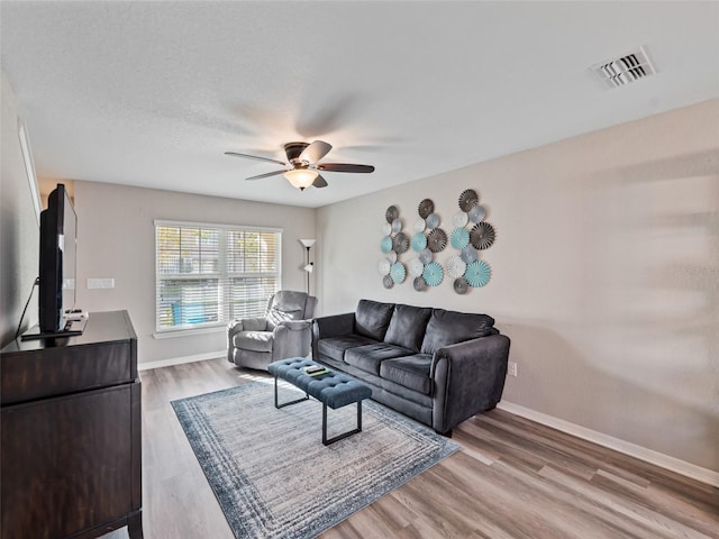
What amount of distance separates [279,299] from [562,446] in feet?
12.9

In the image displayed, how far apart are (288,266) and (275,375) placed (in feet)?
9.59

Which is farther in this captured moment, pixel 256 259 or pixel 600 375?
pixel 256 259

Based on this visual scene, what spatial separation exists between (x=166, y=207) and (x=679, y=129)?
5469mm

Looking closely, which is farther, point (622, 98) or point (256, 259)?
point (256, 259)

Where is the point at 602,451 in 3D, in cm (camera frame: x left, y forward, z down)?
(-187, 250, 140)

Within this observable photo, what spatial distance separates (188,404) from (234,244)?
2.65 m

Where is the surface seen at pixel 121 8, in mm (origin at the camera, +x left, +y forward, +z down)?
(980, 1345, -1077)

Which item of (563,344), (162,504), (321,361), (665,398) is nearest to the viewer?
(162,504)

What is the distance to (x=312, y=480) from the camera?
2152 millimetres

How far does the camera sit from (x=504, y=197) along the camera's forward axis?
327cm

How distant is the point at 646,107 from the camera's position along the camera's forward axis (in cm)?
226

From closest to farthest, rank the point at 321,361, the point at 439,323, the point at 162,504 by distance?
the point at 162,504 → the point at 439,323 → the point at 321,361

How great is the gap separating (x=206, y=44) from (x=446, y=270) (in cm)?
304

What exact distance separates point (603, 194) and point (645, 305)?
908 millimetres

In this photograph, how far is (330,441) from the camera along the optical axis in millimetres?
2592

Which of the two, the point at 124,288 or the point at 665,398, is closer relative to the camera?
the point at 665,398

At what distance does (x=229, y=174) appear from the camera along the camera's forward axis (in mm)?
3818

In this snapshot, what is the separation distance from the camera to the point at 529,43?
1.59m

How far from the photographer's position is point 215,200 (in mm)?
5008

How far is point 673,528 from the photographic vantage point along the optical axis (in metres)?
1.79

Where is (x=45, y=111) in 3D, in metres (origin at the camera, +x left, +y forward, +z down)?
(2.15, 2.24, -1.08)

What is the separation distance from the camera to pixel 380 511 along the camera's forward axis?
189 cm
